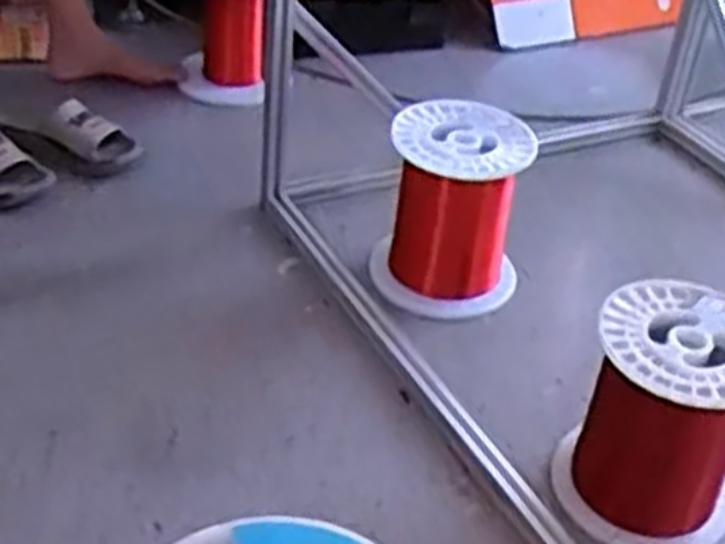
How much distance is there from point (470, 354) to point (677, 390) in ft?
1.299

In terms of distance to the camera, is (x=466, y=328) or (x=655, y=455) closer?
(x=655, y=455)

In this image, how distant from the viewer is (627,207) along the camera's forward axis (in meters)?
1.766

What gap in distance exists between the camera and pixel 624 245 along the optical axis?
1.702 meters

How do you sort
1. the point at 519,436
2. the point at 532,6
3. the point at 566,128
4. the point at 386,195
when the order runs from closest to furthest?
1. the point at 519,436
2. the point at 386,195
3. the point at 566,128
4. the point at 532,6

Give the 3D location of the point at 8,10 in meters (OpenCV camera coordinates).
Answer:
(-0.668, -0.496, 2.034)

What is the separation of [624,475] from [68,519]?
591mm

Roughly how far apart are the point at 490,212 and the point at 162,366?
459 millimetres

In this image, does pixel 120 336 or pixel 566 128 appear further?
pixel 566 128

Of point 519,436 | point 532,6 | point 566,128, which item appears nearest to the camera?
point 519,436

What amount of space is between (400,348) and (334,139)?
0.377m

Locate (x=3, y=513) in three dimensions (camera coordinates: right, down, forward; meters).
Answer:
(-0.376, 0.253, 1.139)

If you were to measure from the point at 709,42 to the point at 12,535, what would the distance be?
55.29 inches

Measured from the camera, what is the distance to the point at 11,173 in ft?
5.063

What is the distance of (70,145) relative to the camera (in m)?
1.650

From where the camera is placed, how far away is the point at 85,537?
110.4cm

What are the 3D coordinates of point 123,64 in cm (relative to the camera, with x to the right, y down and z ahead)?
(-41.7, -36.4, 187.2)

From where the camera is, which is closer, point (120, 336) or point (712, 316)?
point (712, 316)

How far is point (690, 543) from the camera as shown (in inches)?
45.29

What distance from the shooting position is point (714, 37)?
72.70 inches

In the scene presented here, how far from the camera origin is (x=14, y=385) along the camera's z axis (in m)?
1.283

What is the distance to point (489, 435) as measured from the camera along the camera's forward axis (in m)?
1.249

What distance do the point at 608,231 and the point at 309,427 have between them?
2.275 ft
